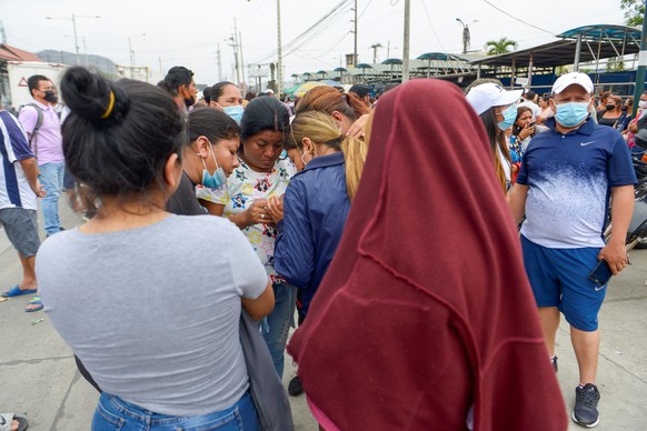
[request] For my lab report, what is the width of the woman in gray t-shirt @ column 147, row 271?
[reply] 0.5 metres
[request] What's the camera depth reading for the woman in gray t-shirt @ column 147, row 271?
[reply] 1.2 metres
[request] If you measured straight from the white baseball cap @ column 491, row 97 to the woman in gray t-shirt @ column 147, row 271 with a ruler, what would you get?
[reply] 1.6 metres
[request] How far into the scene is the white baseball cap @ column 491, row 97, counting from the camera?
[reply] 2.3 metres
